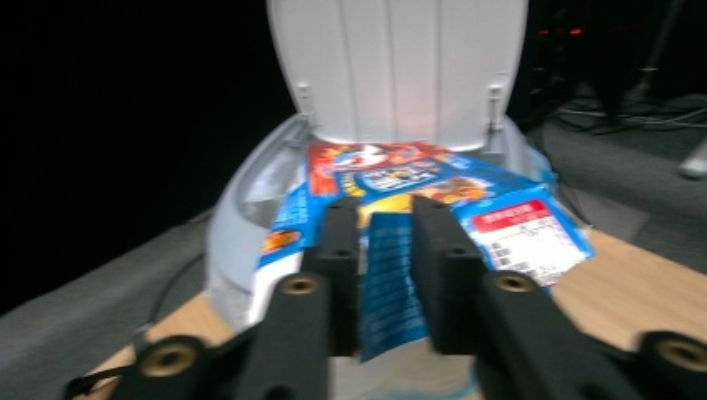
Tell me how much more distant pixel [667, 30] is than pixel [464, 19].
1.39m
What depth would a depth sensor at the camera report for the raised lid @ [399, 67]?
0.26m
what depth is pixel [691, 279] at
0.40m
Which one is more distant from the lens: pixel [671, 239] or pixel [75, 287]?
pixel [75, 287]
